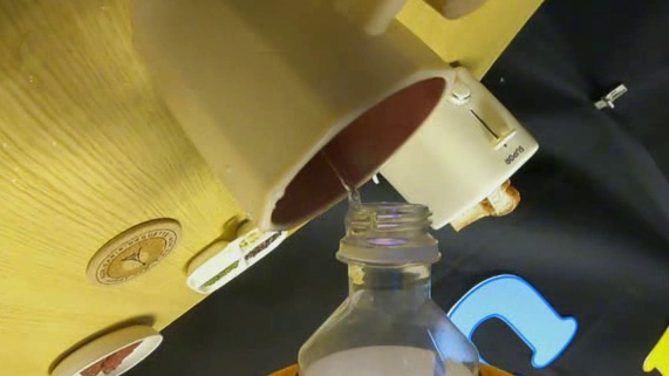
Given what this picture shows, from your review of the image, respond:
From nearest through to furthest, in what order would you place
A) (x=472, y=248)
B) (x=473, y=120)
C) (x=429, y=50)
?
(x=429, y=50)
(x=473, y=120)
(x=472, y=248)

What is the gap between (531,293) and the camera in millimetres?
730

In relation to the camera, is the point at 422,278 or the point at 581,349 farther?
the point at 581,349

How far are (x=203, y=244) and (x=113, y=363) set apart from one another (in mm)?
244

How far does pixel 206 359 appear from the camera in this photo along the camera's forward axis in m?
0.629

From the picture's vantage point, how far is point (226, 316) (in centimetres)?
66.1

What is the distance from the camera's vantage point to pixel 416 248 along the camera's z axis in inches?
4.43

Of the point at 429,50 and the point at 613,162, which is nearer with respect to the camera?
the point at 429,50

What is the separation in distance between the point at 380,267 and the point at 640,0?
1.025 meters

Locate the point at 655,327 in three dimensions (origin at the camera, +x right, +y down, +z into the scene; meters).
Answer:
(0.871, 0.441, 0.716)

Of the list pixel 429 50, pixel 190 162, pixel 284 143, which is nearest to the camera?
pixel 284 143

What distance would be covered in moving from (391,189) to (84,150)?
2.138 ft

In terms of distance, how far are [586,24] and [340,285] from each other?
0.944 m

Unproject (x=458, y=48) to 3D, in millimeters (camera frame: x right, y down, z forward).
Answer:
(159, -217, 465)

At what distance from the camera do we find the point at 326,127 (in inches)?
3.38

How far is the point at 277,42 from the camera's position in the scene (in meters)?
0.095

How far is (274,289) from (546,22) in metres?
1.009

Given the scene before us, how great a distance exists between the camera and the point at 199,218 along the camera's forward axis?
0.328 meters

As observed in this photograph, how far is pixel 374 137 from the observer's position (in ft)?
0.526

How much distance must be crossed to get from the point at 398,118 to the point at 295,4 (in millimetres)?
72

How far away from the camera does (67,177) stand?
0.170 metres

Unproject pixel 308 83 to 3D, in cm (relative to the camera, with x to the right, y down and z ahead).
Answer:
(-0.7, -2.9, 9.0)

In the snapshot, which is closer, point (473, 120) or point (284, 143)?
point (284, 143)
